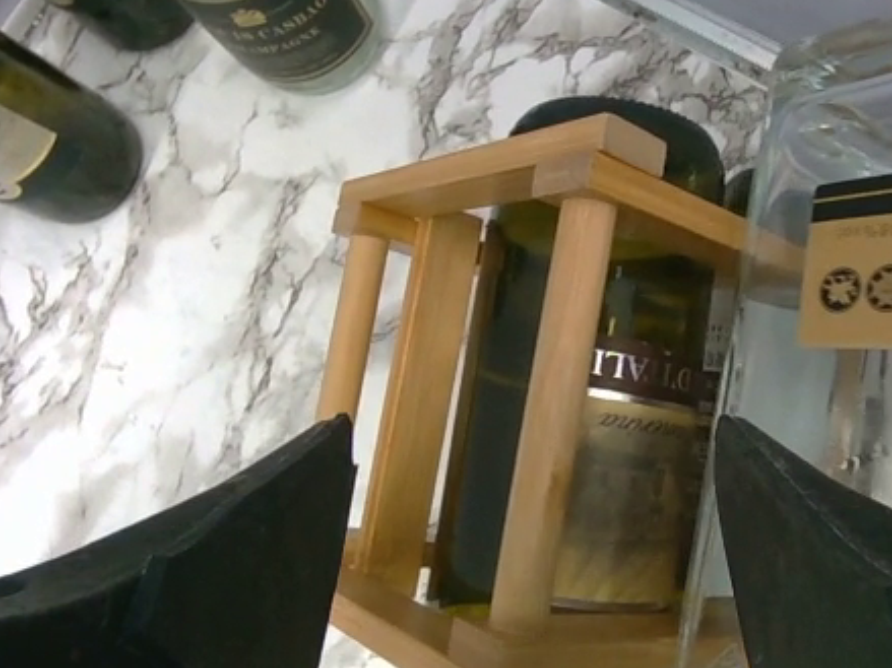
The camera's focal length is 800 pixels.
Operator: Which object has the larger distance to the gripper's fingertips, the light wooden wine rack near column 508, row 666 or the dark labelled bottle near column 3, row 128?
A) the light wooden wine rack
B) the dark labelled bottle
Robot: B
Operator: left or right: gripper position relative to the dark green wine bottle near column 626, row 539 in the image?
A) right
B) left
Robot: B
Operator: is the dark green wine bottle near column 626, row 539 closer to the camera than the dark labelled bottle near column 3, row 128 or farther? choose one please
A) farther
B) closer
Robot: B
